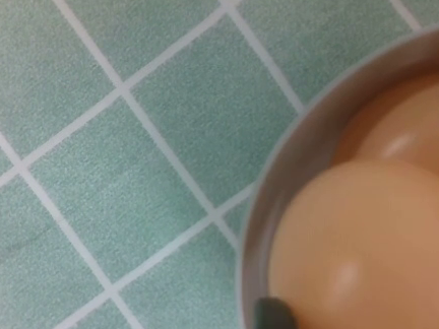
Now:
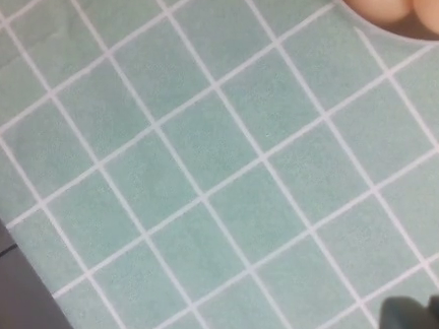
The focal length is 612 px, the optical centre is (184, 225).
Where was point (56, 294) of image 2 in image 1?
out of view
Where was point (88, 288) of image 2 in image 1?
out of view
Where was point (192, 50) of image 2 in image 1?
out of view
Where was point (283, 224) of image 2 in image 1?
out of view
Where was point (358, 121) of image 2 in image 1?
out of view
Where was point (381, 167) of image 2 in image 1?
out of view
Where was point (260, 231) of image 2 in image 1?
out of view
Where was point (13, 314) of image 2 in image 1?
out of view
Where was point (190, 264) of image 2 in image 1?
out of view
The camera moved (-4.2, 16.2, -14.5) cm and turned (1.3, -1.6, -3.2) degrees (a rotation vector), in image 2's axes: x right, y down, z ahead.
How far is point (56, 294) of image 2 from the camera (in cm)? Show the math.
Same point in image 1: out of view, so can't triangulate
Depth by eye ≈ 35.1 cm
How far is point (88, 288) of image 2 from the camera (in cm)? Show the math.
Same point in image 1: out of view, so can't triangulate
Depth by eye ≈ 34.9 cm
